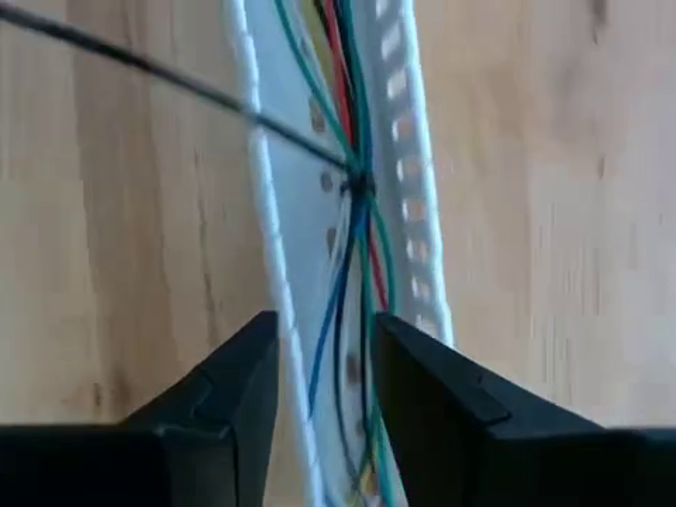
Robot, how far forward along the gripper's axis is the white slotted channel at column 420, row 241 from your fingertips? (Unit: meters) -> 0.071 meters
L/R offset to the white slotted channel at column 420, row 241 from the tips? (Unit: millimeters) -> 41 millimeters to the right
